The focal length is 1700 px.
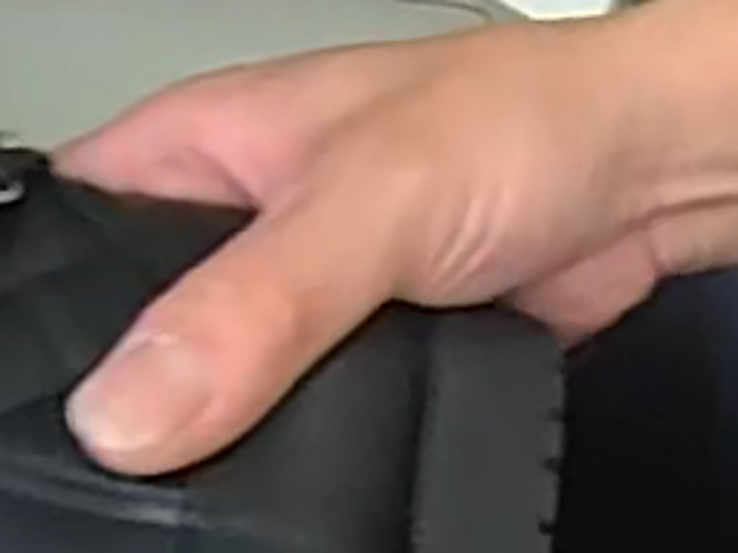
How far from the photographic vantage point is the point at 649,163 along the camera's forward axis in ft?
1.067

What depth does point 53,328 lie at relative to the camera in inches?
11.32

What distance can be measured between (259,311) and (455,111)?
57 millimetres

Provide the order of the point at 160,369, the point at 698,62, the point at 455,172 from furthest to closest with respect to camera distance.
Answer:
the point at 698,62
the point at 455,172
the point at 160,369

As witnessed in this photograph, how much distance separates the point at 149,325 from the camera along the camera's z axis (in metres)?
0.273

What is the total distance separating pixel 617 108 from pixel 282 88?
0.212 ft

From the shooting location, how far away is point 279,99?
327 mm

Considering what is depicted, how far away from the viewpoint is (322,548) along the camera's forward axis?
27.3cm

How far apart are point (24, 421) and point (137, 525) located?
2.6 cm

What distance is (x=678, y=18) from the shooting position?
0.335m

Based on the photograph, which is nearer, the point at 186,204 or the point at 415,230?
the point at 415,230

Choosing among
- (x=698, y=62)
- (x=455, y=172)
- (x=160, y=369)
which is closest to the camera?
(x=160, y=369)

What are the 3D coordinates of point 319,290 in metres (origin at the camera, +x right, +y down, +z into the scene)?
(-0.008, 0.002, 0.279)

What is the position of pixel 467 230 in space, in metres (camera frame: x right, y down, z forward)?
(0.017, -0.008, 0.297)

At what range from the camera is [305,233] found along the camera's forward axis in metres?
0.284

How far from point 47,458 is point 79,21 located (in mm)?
209

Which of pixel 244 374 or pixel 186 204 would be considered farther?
pixel 186 204

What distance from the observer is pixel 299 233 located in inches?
11.20

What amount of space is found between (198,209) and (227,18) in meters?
0.141

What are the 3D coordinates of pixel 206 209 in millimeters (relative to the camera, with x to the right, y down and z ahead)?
(-30, -13, 325)

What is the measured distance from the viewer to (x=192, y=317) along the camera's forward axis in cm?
27.2

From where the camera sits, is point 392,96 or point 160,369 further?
point 392,96

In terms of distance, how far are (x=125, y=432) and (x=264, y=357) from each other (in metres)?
0.026
